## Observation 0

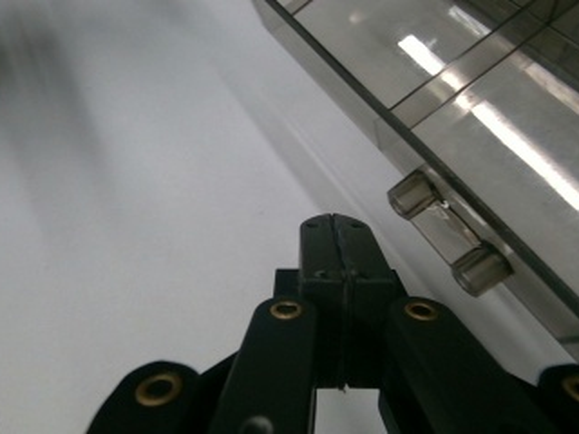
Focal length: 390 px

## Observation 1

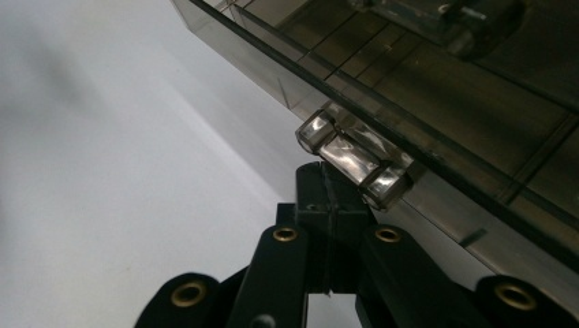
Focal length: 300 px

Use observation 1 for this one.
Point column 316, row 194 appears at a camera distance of 8.2 centimetres.
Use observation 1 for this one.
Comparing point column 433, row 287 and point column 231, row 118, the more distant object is point column 231, row 118.
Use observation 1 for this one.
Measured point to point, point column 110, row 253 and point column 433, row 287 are 15.3 centimetres apart.
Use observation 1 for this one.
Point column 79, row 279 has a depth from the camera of 14.7 centimetres.
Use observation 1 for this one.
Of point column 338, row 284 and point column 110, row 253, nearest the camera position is point column 338, row 284.
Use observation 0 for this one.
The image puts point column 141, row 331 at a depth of 15.5 centimetres.
